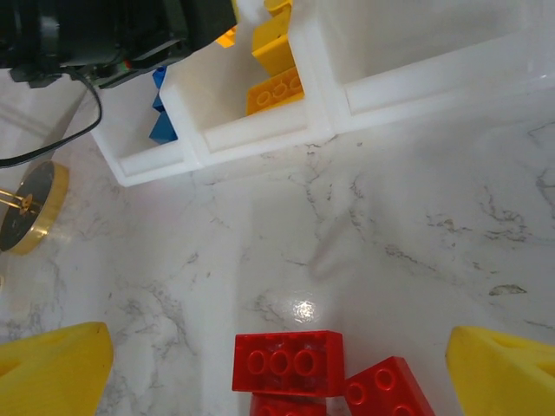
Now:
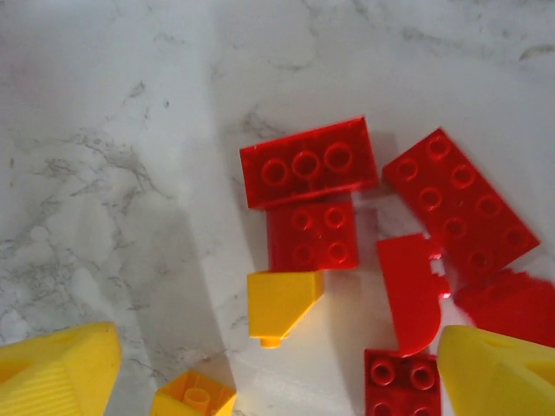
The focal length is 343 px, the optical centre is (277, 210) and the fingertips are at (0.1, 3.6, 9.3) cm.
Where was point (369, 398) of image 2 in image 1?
out of view
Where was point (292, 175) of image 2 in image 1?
[268, 369]
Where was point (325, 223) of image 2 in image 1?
out of view
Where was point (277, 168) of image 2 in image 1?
[260, 359]
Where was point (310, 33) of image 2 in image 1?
[315, 236]
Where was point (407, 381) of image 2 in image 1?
out of view
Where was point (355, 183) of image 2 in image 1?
[313, 393]
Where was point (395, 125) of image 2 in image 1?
[370, 333]
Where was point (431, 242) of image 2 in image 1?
out of view
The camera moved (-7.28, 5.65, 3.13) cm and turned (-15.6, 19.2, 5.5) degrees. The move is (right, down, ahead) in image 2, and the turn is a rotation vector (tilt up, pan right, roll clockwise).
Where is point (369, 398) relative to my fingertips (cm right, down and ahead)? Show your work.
Same point in image 1: out of view, so can't triangulate
Depth ≈ 14.8 cm
Right of the camera = (x − centre x) × depth ÷ focal length = (369 − 277) × 14.8 ÷ 343 = 4.0 cm
Down from the camera = (y − centre y) × depth ÷ focal length = (398 − 210) × 14.8 ÷ 343 = 8.1 cm
Offset = (right, down, depth) − fingertips = (4.0, 8.1, 14.8) − (0.1, 3.6, 9.3) = (3.9, 4.5, 5.5) cm
Would the fingertips close on that exact spot? no
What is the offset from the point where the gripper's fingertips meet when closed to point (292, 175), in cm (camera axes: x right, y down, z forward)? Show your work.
Same point in image 1: (268, 369)
Lens distortion: small
Corrected for the turn = (268, 369) rotated by (15.6, -19.2, -5.5) degrees = (164, 277)
Shift in x = 164 − 292 = -128 px
Pixels from centre = 164 − 277 = -113 px
Depth = (focal length × move right − pixels from centre × move ahead) ÷ shift = (343 × (-7.28) − (-113) × 3.13) ÷ (-128) = (-2497.04 − (-353.69)) ÷ (-128) = -2143.35 ÷ (-128) = 16.7 cm
Right of the camera = (x − centre x) × depth ÷ focal length = (292 − 277) × 16.7 ÷ 343 = 0.7 cm
Down from the camera = (y − centre y) × depth ÷ focal length = (175 − 210) × 16.7 ÷ 343 = -1.7 cm
Offset = (right, down, depth) − fingertips = (0.7, -1.7, 16.7) − (0.1, 3.6, 9.3) = (0.6, -5.3, 7.4) cm
Would the fingertips close on that exact spot? no
